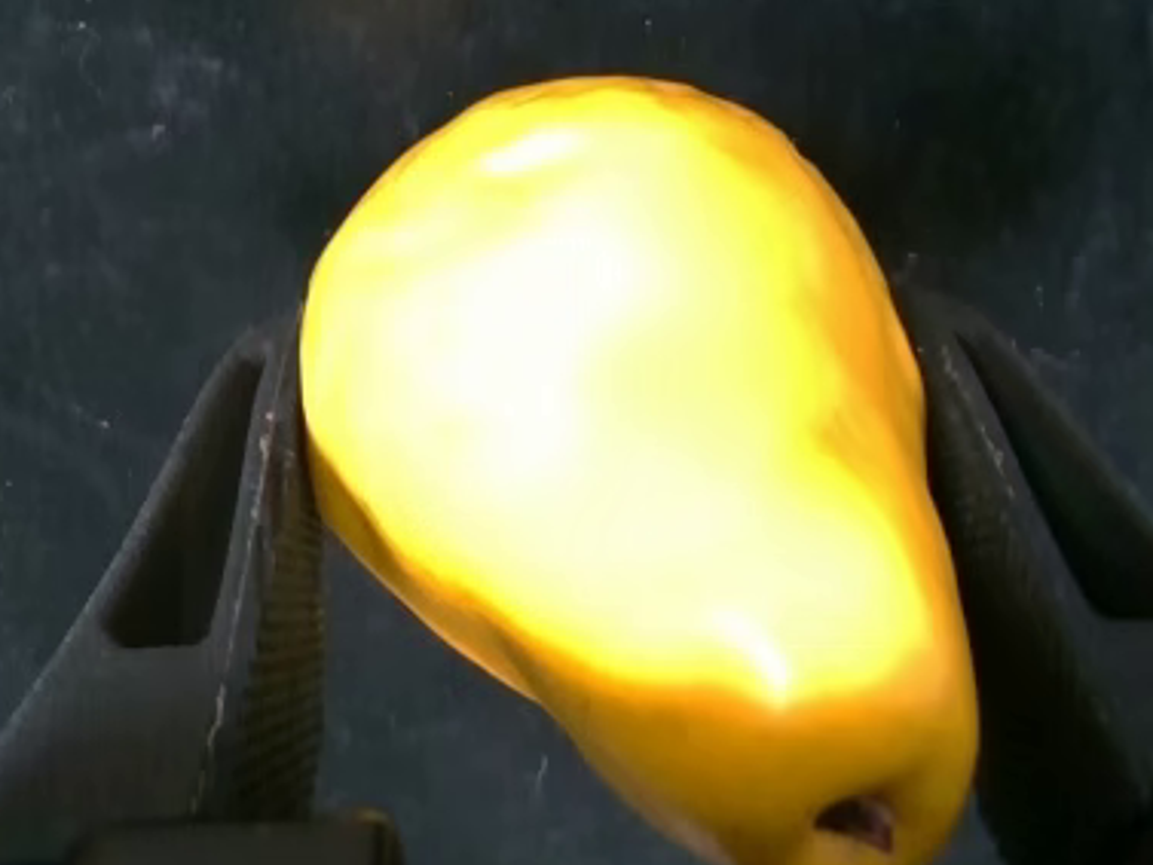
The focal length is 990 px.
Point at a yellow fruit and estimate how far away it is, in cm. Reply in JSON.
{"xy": [613, 383], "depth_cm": 8.2}
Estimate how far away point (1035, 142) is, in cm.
13.0
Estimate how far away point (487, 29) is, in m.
0.12
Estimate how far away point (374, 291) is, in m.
0.10
